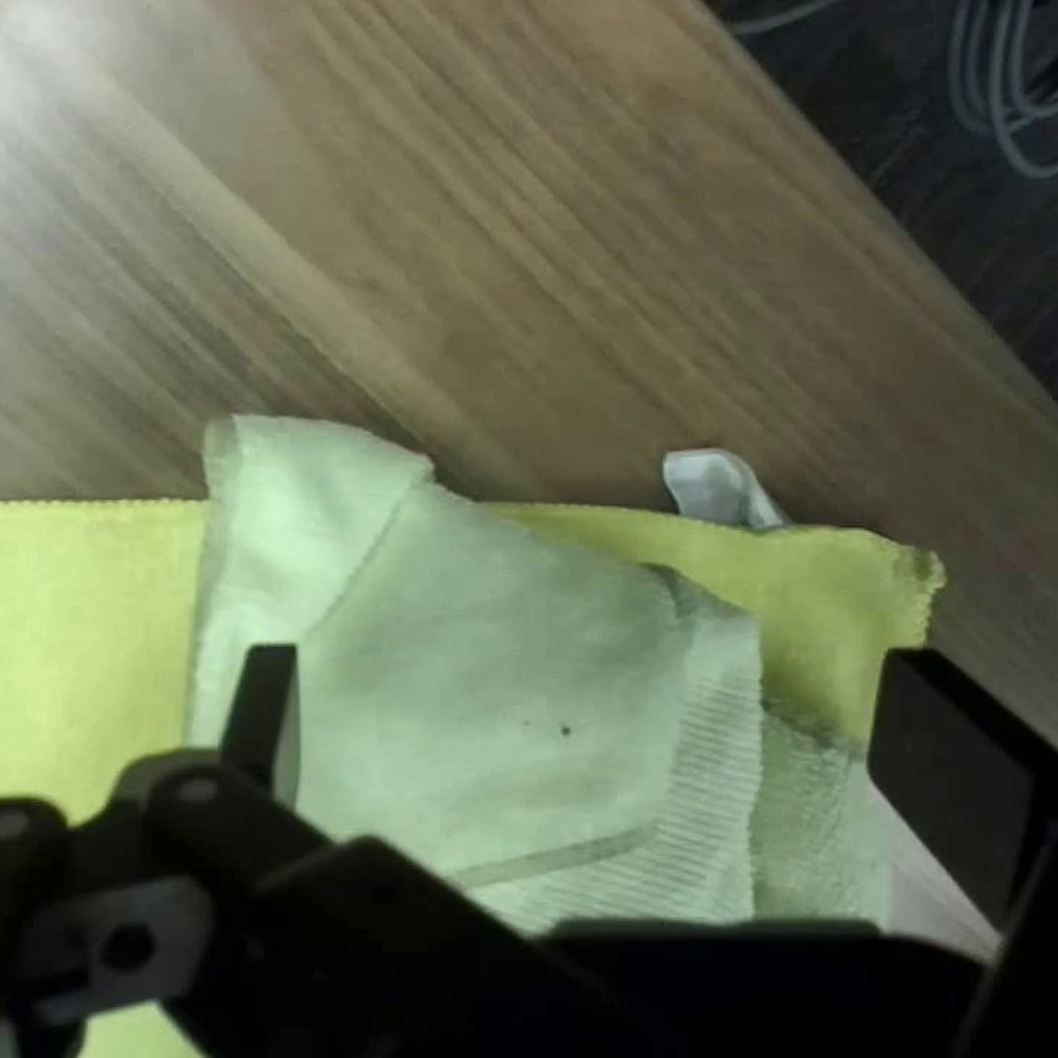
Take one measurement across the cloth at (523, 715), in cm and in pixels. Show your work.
Actual size: about 12.5 cm
Edge pixels: (201, 568), (748, 819)
Size in pixels = sqrt((748 - 201)^2 + (819 - 568)^2) = 602 px
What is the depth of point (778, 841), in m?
0.245
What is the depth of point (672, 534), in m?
0.249
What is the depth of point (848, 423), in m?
0.265
